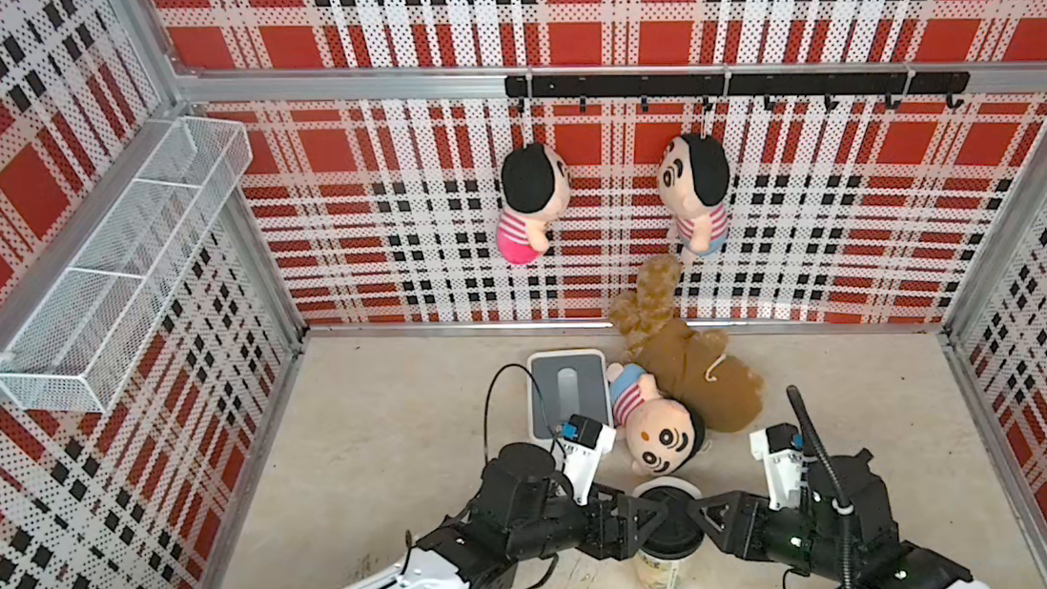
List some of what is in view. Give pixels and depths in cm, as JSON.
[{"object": "brown plush teddy bear", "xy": [689, 364], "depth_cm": 103.4}, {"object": "blue striped hanging plush doll", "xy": [693, 173], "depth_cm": 93.3}, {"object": "pink hanging plush doll", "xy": [533, 183], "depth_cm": 95.9}]
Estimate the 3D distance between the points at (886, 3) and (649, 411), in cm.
59.5
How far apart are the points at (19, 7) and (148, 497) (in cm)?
54.7
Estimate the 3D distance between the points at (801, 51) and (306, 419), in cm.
91.3
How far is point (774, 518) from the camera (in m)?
0.718
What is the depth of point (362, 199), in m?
1.078
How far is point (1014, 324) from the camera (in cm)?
112.3
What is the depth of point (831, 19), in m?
0.876
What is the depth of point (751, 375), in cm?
103.6
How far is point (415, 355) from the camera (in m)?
1.213
